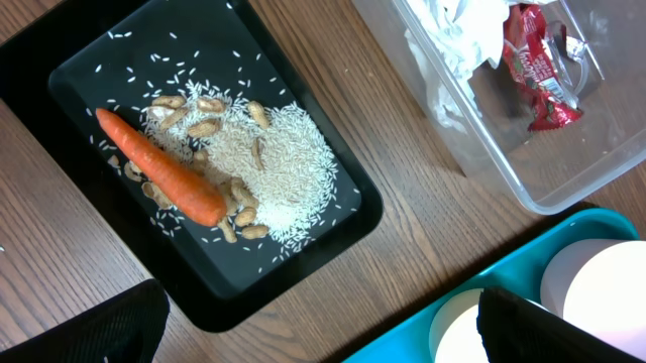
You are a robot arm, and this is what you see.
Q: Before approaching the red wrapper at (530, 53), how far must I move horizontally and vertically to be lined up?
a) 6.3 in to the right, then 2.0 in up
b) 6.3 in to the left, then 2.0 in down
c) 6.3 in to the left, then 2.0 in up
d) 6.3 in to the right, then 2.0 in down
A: a
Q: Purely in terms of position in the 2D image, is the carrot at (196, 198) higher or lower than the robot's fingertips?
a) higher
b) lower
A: a
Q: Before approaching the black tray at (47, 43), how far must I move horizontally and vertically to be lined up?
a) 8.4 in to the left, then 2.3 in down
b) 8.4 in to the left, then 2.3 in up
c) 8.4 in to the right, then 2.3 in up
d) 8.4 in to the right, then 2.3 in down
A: b
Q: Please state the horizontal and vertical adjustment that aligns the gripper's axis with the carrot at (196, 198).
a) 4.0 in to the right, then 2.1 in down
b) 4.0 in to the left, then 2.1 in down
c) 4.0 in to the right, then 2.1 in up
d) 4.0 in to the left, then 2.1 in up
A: b
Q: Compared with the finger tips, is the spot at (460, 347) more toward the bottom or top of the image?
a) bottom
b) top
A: a
